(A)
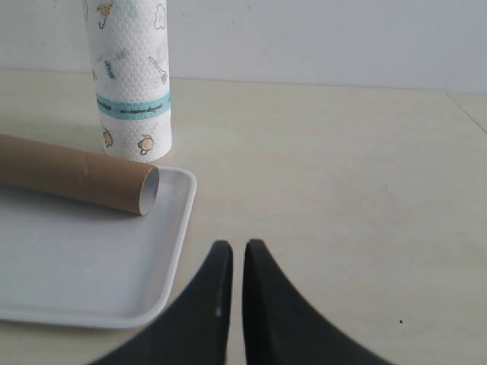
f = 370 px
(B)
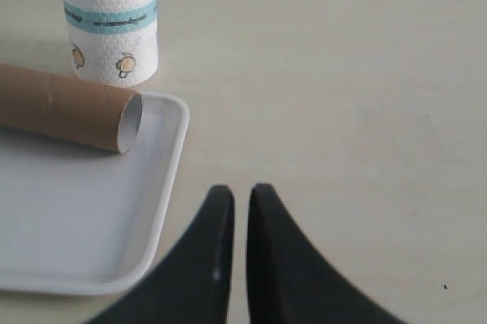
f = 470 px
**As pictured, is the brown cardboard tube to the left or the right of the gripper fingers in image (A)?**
left

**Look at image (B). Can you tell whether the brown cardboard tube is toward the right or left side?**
left

